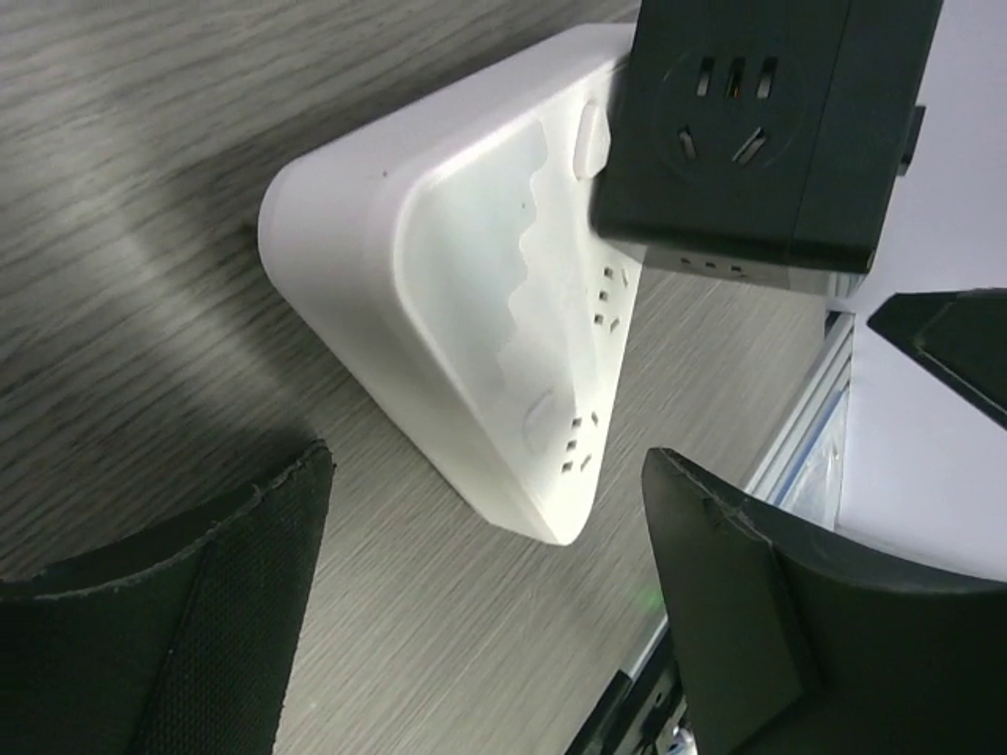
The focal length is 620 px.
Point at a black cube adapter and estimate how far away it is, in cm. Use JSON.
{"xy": [767, 125], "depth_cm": 12.7}
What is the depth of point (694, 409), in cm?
31.8
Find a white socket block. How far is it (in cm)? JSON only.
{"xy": [428, 239], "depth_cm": 9.8}
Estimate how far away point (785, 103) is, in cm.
12.5
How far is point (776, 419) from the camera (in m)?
0.429
